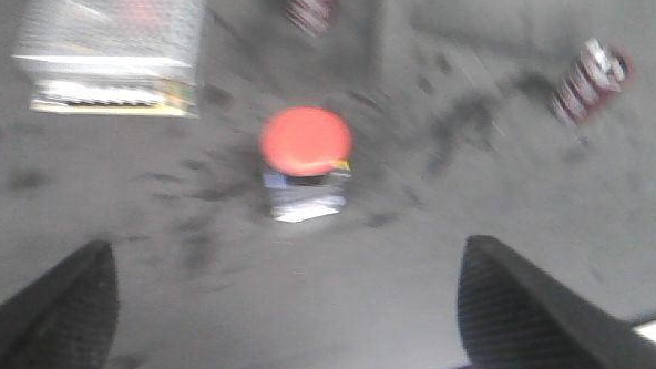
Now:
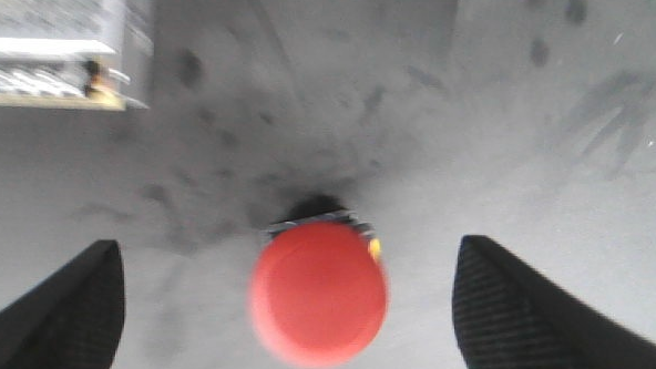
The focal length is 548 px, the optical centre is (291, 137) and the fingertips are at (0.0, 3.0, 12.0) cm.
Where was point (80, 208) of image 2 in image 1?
[146, 175]
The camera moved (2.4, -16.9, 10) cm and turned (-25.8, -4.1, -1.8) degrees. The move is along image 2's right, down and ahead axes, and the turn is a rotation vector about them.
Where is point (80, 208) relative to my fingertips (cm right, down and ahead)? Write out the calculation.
Match in image 1: (146, 175)
Lens distortion: small
Without the rotation = (146, 175) rotated by (25.8, 4.1, 1.8) degrees = (181, -85)
Shift in y = -85 - 208 = -293 px
Pixels from centre = -85 - 137 = -222 px
Depth = (focal length * move down - pixels from centre * move ahead) / shift = (548 * (-16.9) - (-222) * 10) / (-293) = (-9261.2 - (-2220)) / (-293) = -7041.2 / (-293) = 24.0 cm
Right of the camera = (x - centre x) * depth / focal length = (80 - 291) * 24.0 / 548 = -9.2 cm
Down from the camera = (y - centre y) * depth / focal length = (208 - 137) * 24.0 / 548 = 3.1 cm
Offset = (right, down, depth) - fingertips = (-9.2, 3.1, 24.0) - (0.0, 3.0, 12.0) = (-9.2, 0.1, 12.0) cm
Between the fingers? no
